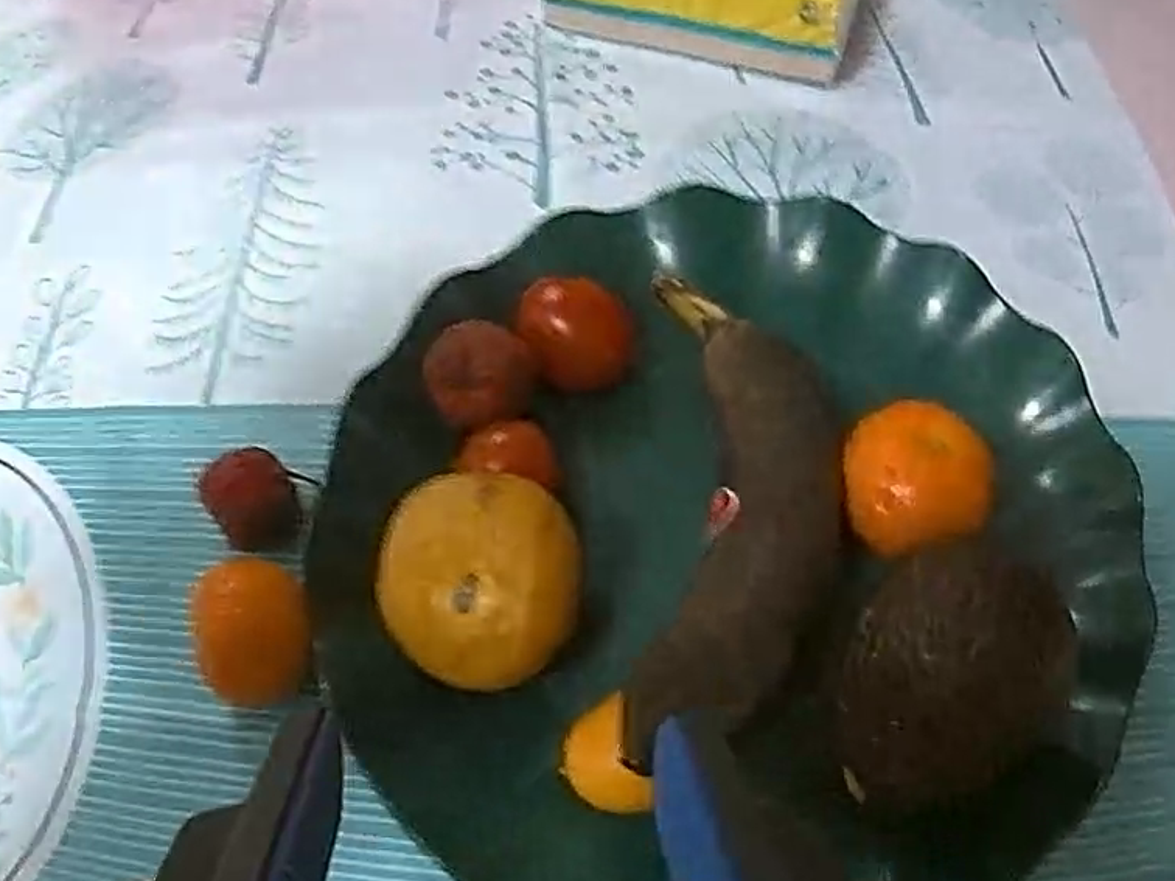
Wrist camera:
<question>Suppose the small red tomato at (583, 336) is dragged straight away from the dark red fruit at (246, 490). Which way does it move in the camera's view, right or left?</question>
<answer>right</answer>
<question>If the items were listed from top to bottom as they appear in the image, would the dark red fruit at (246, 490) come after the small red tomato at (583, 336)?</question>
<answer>yes</answer>
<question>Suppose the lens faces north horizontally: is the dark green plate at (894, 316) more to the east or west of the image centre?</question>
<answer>east</answer>
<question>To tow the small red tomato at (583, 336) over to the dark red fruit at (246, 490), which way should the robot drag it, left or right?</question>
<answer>left</answer>
